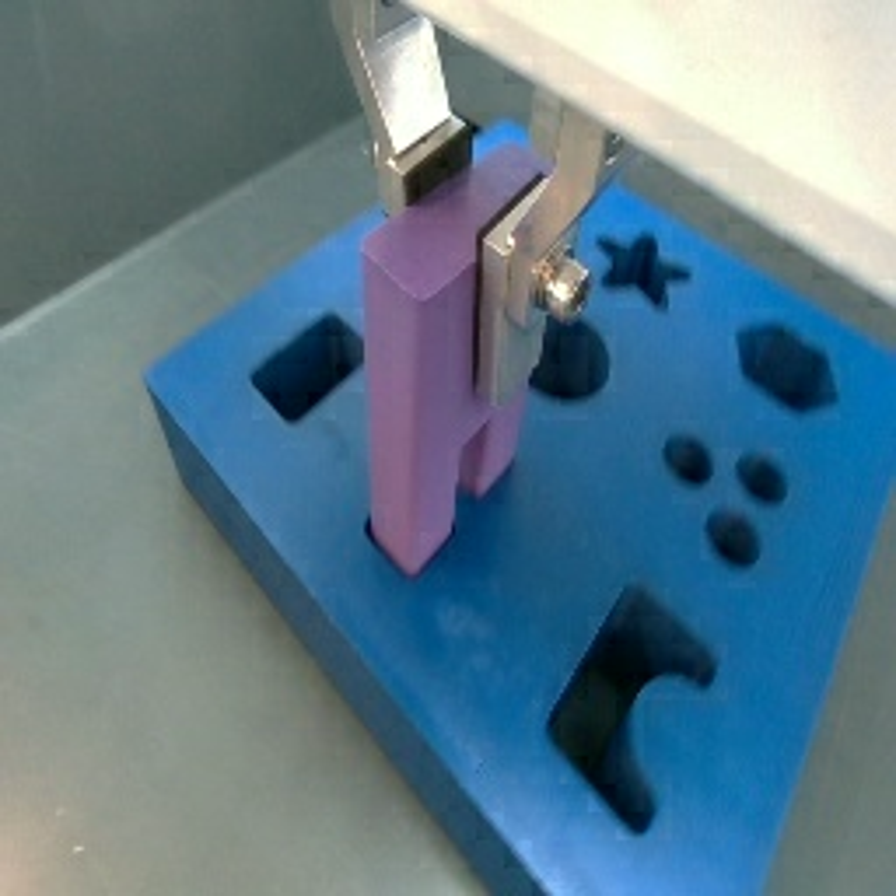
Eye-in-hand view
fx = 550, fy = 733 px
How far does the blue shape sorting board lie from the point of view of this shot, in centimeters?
Roughly 20.6 cm.
